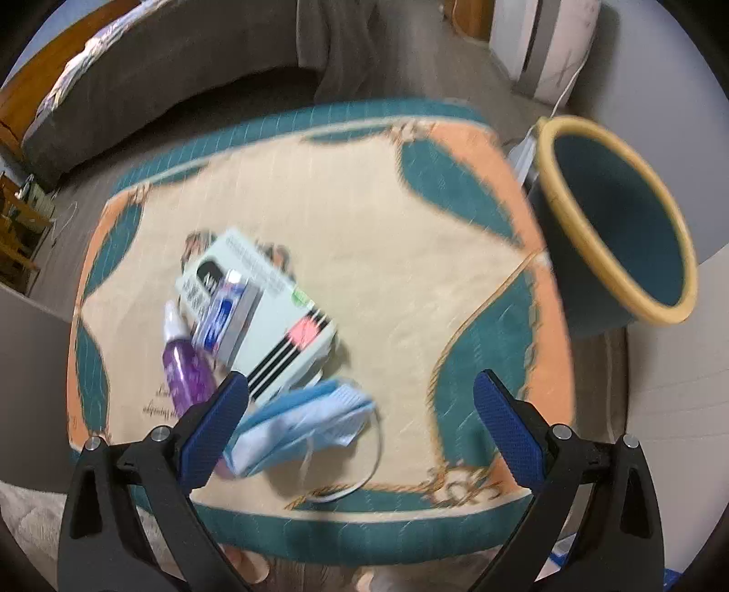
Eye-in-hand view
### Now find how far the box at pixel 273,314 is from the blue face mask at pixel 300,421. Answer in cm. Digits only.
7.2

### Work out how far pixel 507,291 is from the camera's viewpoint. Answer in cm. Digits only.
17.5

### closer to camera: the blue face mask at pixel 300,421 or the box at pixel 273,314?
blue face mask

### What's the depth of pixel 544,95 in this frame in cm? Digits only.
60.8

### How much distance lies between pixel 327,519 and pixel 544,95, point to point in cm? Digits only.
115.9

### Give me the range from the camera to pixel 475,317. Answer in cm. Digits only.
17.2

